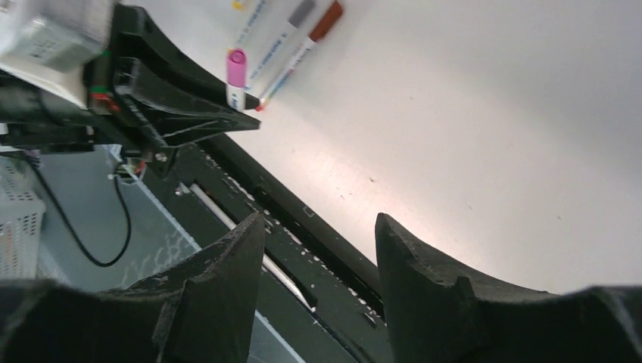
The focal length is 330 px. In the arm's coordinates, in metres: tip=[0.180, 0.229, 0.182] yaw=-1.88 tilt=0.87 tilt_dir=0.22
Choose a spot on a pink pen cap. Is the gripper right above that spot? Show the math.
Pink pen cap: pixel (237, 60)
Spot straight below the gripper: (419, 172)
Offset right in the picture ≈ -0.082 m
Offset up in the picture ≈ 0.083 m
Picture right, in the arm's axes = (cos(yaw), sin(yaw)) = (cos(-1.88), sin(-1.88)) = (-0.304, -0.953)
Picture up, in the arm's axes = (-sin(yaw), cos(yaw)) = (0.953, -0.304)
Move = offset right × picture right + offset up × picture up = -0.082 × (-0.304, -0.953) + 0.083 × (0.953, -0.304) = (0.104, 0.053) m
Target = tip + move = (0.180, 0.229) + (0.104, 0.053) = (0.284, 0.282) m
Length of the move = √(0.104² + 0.053²) = 0.117 m
Lined up (within 0.02 m)? 0.117 ≥ 0.02, so no
